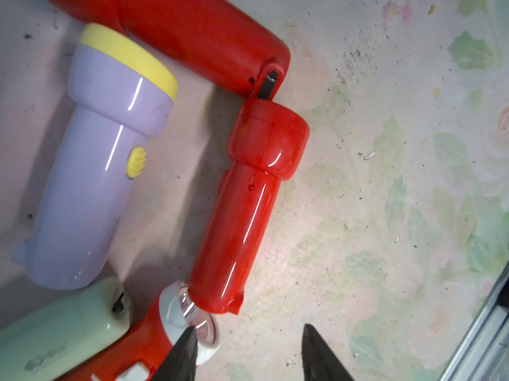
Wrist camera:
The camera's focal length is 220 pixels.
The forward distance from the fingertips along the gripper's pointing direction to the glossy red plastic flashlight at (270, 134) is 2.2 inches.
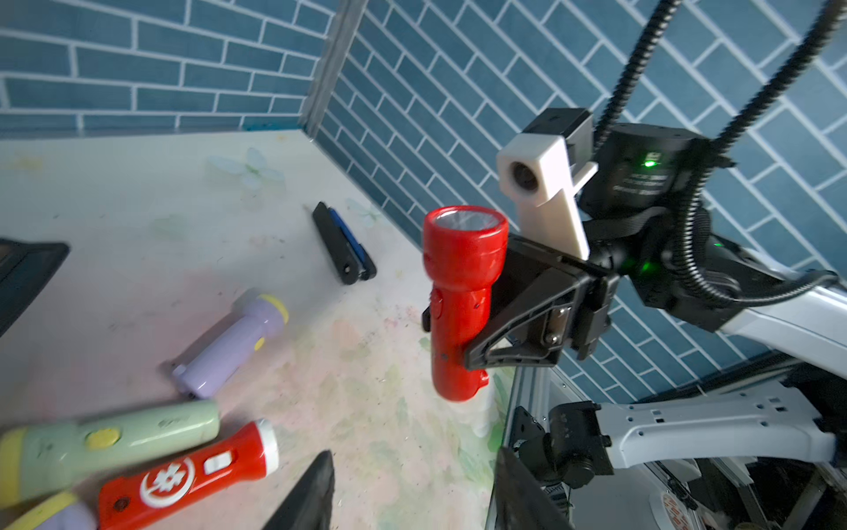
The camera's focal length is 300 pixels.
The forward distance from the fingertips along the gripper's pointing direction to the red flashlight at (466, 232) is 3.2 inches.
